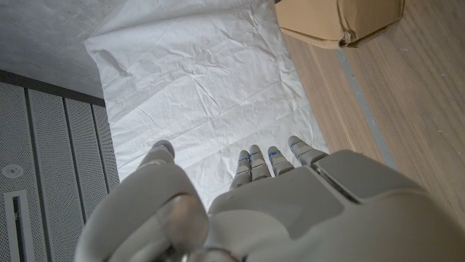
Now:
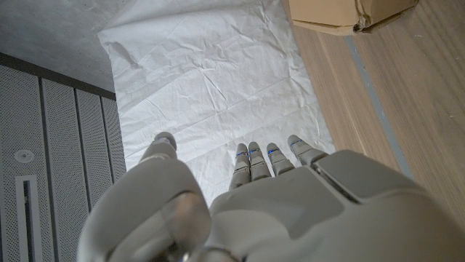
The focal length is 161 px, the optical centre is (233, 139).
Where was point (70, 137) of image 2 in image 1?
[60, 149]
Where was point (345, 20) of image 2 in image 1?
[330, 34]
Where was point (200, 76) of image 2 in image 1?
[191, 82]
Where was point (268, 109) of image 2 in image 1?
[261, 114]
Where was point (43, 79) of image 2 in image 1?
[30, 90]
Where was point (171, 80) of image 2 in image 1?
[161, 87]
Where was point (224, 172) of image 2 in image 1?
[219, 180]
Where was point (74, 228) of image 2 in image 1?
[69, 241]
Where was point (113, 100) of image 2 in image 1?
[104, 108]
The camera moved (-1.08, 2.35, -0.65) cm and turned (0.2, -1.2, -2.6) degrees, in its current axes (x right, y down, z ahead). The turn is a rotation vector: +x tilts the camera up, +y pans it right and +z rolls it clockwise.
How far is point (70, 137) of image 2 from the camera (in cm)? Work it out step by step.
Match in image 1: (60, 149)
Lens distortion: small
Without the rotation = (60, 149) rotated by (-0.2, 1.2, 2.6) degrees = (67, 142)
Shift in y = 142 - 137 = 5 px, too small to triangulate
Depth by eye ≈ 119.4 cm
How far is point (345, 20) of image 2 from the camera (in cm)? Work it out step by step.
Match in image 1: (330, 34)
Lens distortion: small, but non-square pixels can throw off triangulation
Depth by eye ≈ 18.1 cm
